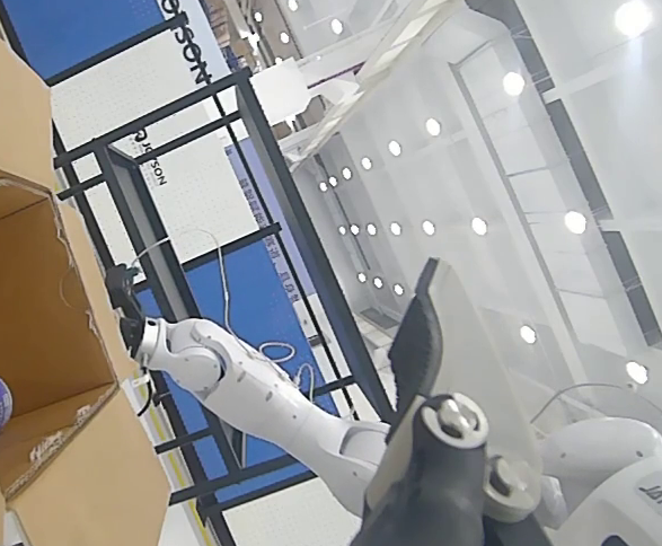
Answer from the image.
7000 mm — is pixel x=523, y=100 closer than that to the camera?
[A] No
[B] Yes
[B]
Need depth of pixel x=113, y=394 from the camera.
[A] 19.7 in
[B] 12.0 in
[A]
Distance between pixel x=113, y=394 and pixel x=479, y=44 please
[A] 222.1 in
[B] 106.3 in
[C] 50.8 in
[A]
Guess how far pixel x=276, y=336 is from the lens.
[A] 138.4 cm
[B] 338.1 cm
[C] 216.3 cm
[B]
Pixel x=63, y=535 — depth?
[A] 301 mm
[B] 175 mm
[A]
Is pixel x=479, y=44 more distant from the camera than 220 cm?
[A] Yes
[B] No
[A]
